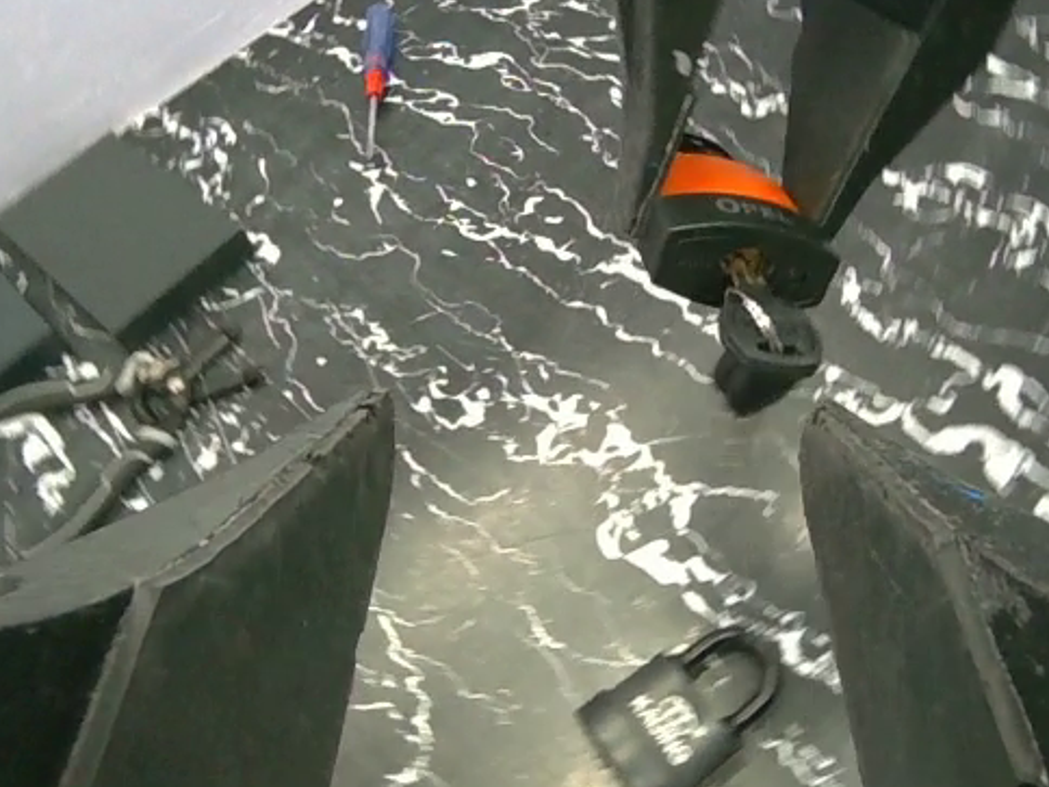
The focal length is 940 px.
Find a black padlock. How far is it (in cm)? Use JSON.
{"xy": [681, 727], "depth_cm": 39.4}
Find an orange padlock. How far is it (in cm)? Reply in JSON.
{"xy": [720, 187], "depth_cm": 22.6}
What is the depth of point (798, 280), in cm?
22.8
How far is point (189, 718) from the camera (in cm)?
7.8
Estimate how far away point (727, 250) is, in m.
0.22
